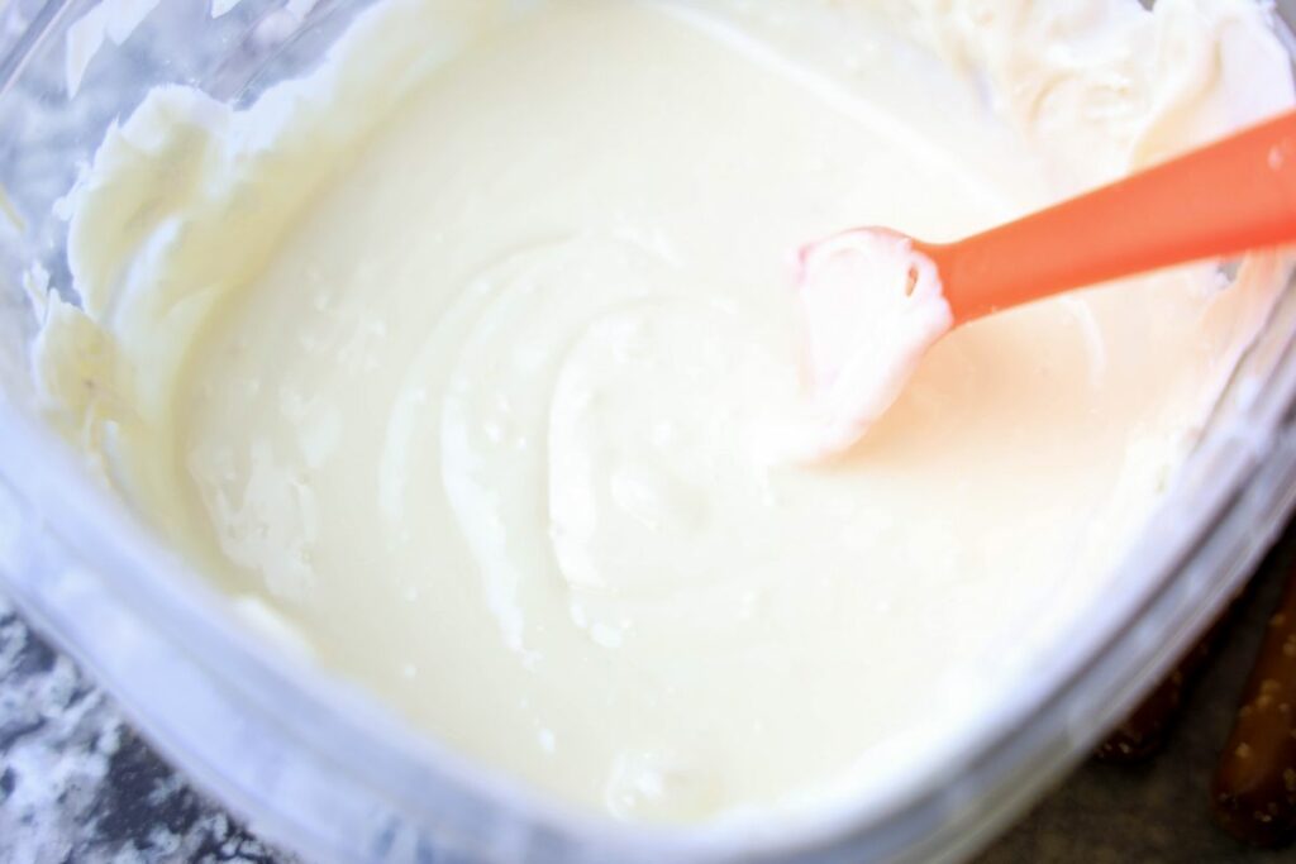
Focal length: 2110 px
Q: What distance is the brown pretzel located at (1158, 706) from the camera at in m?
A: The camera is 0.306 meters from the brown pretzel located at (1158, 706).
